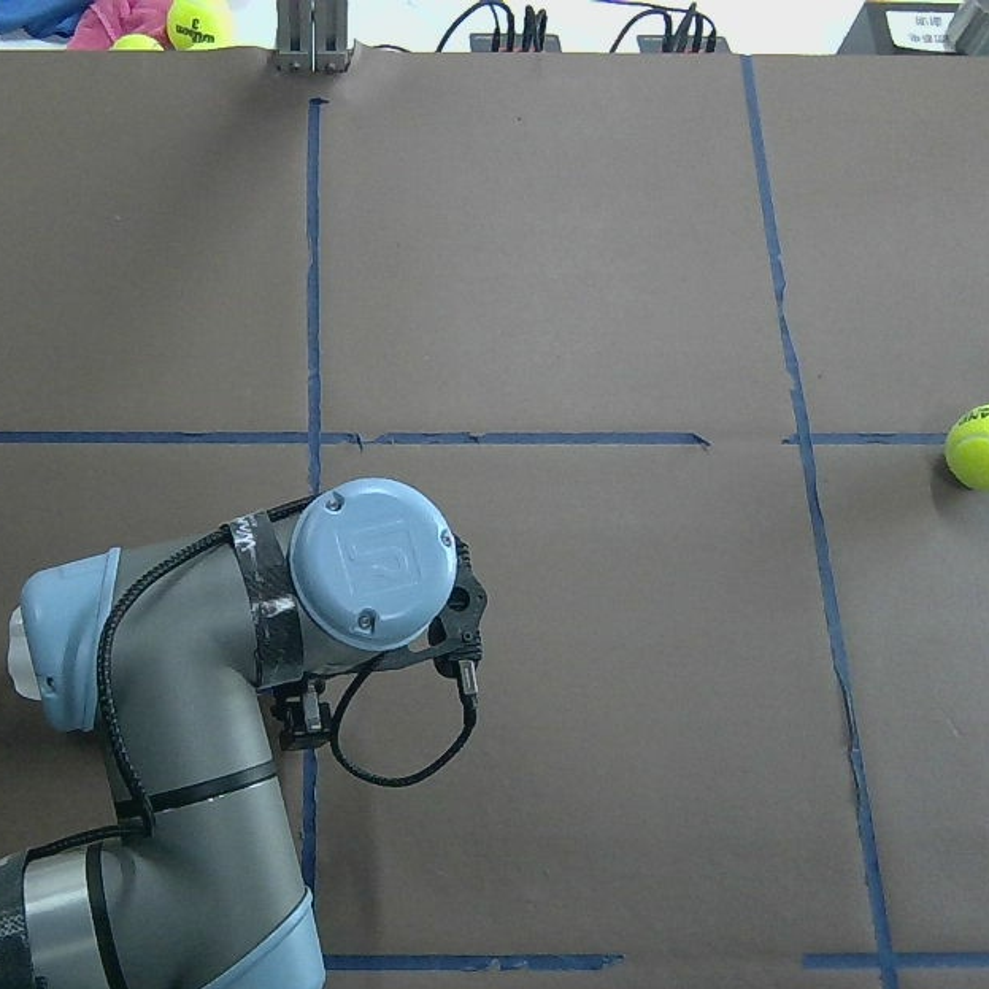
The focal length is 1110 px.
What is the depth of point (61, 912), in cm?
47.0
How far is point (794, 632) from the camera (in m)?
0.844
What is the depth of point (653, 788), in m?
0.798
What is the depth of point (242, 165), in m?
0.991
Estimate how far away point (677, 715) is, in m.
0.820
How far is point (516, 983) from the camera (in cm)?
75.6
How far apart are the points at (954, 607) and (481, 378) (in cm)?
40.6
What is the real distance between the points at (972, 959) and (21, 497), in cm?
77.0
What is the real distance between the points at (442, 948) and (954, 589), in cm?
48.1
